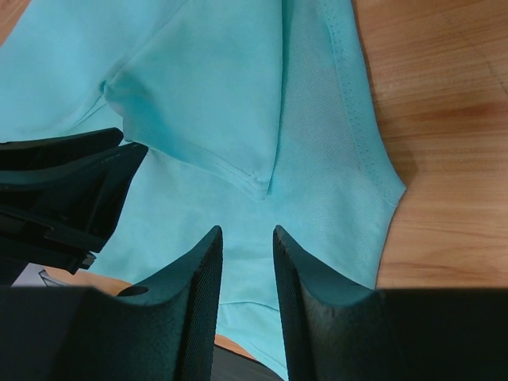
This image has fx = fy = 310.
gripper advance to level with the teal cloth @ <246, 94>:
9 cm.
